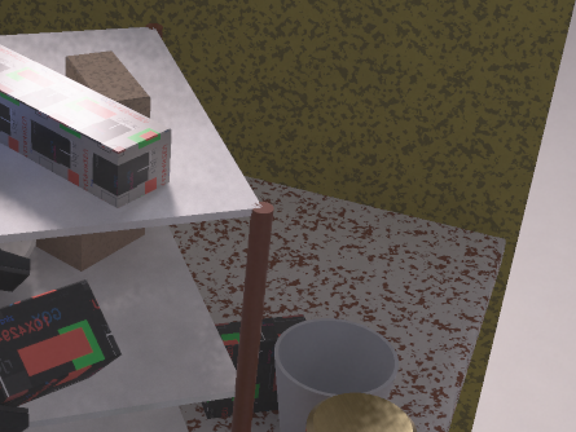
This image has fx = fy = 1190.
the box at pixel x=77, y=131 depth value: 26.1 in
the surface at x=575, y=365 rearward offset from the cup at pixel x=328, y=369: 45.5 in
the surface at x=206, y=96 distance from viewpoint: 48.4 in
the surface at x=350, y=342 depth: 35.9 in
lens-to-surface at x=322, y=411 distance: 31.1 in
the surface at x=218, y=336 observed depth: 31.4 in
the surface at x=414, y=405 camera distance: 38.4 in
the surface at x=298, y=229 z-depth: 46.6 in
